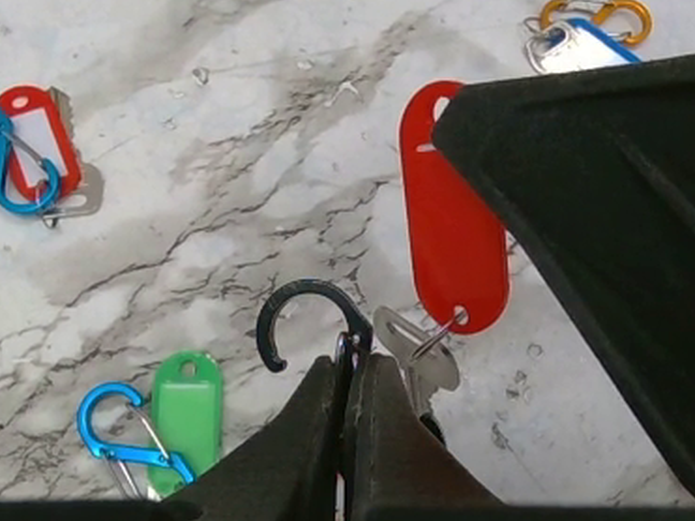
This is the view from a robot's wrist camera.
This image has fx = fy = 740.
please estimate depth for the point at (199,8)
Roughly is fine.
30 cm
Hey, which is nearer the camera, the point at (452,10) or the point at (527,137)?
the point at (527,137)
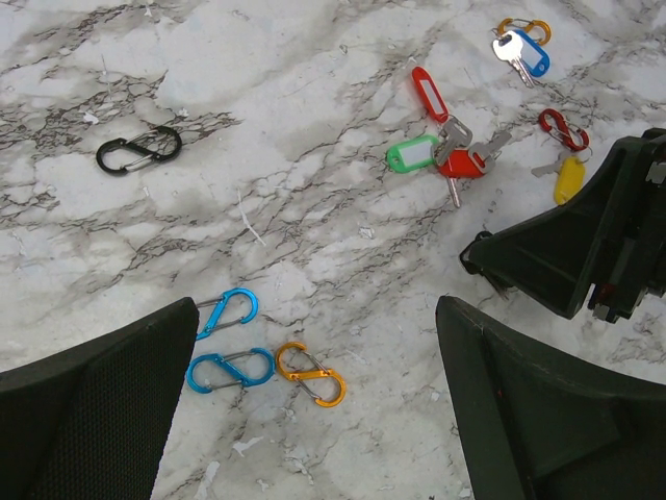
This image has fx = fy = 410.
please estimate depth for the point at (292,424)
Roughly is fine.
25 cm
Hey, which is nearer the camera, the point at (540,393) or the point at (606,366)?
the point at (540,393)
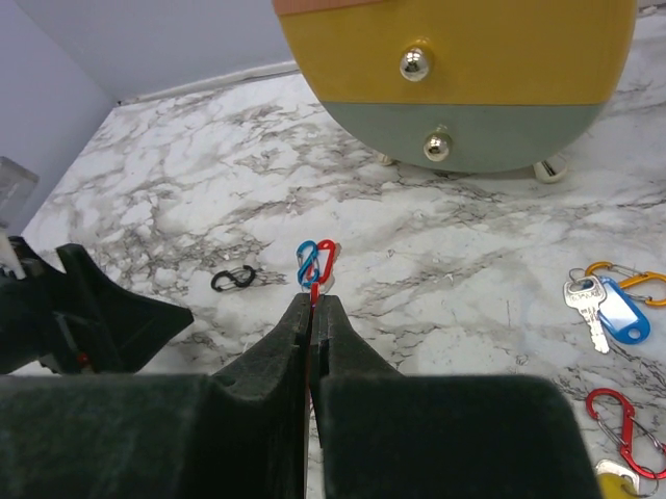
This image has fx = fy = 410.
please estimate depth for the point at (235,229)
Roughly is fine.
46 cm
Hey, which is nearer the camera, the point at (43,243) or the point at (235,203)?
the point at (235,203)
